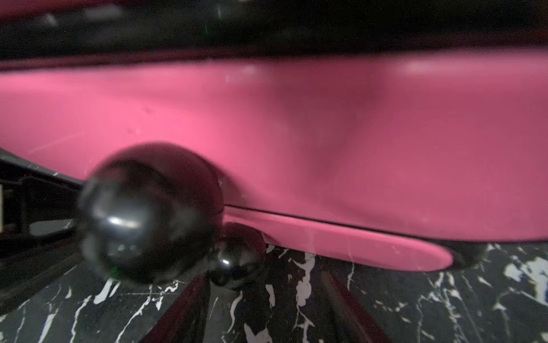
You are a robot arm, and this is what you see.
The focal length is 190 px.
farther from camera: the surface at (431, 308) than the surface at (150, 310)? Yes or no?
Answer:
No.
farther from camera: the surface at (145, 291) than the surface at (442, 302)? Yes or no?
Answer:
Yes.
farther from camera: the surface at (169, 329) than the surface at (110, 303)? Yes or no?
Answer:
No.
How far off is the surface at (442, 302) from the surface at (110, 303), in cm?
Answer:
~19.9 cm.
